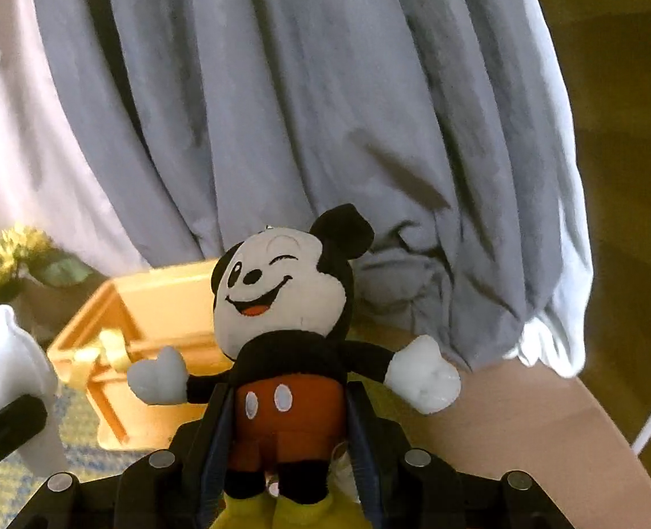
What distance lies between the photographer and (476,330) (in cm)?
41.4

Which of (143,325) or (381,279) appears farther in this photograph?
(381,279)

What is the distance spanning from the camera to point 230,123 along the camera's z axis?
1.329 feet

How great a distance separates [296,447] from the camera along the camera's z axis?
89mm

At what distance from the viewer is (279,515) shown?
0.084 m

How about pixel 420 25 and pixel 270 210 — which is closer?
pixel 420 25

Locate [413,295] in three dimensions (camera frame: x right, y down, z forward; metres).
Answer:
(0.127, 0.043, 0.496)

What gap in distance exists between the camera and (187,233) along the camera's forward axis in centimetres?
49.7

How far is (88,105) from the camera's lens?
37.7cm

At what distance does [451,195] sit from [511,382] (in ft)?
0.795

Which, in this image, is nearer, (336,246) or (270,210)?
(336,246)

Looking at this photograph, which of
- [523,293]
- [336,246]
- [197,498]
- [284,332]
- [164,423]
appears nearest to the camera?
[197,498]

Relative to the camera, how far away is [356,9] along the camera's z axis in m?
0.320

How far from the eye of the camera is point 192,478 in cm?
6.3

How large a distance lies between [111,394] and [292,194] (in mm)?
336

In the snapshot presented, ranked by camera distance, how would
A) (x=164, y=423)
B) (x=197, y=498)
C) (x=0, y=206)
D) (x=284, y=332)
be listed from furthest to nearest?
(x=0, y=206) > (x=164, y=423) > (x=284, y=332) > (x=197, y=498)

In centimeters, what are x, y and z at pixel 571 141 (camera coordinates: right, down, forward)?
(29.4, -15.1, 32.5)

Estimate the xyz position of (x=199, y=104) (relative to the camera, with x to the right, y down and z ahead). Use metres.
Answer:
(-0.170, -0.230, 0.438)

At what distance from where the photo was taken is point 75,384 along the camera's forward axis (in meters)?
0.259

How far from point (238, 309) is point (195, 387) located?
3.7cm

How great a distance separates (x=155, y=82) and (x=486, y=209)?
43.6 cm

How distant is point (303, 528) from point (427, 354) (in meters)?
0.066

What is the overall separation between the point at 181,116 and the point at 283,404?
450 millimetres
